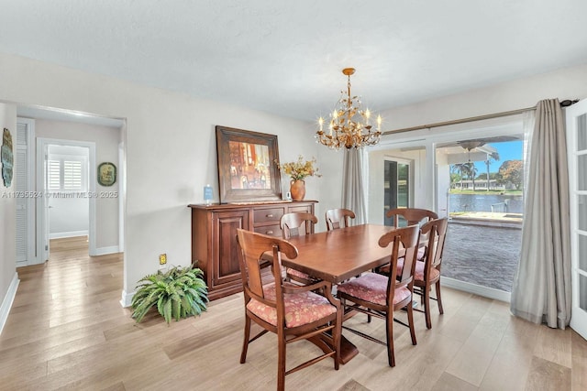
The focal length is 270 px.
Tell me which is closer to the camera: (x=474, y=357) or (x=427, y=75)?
(x=474, y=357)

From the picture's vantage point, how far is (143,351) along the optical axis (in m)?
2.05

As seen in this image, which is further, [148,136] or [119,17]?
[148,136]

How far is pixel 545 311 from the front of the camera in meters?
2.44

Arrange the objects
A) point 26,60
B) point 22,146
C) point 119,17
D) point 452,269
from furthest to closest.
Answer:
point 22,146, point 452,269, point 26,60, point 119,17

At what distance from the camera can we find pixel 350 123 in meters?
2.33

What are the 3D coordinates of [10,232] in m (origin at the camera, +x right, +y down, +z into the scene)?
(-3.18, 0.41, 3.05)

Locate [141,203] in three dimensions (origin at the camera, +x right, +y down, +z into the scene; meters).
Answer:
(-1.61, 0.09, 2.88)

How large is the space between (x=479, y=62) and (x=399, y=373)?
2589 millimetres

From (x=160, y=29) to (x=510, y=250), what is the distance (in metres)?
3.91

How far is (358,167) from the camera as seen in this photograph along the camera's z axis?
4008 mm

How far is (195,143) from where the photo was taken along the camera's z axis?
3273 mm

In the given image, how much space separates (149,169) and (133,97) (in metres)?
0.76

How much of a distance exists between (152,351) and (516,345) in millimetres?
2810

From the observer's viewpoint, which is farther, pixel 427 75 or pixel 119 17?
pixel 427 75

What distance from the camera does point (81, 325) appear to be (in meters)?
2.43

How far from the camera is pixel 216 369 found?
186cm

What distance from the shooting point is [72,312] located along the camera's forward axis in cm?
267

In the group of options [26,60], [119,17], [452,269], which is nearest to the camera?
[119,17]

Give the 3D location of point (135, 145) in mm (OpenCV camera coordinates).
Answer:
(-1657, -528, 2838)

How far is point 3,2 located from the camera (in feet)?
5.29

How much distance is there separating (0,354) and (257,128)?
128 inches

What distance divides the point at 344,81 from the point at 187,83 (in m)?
1.65
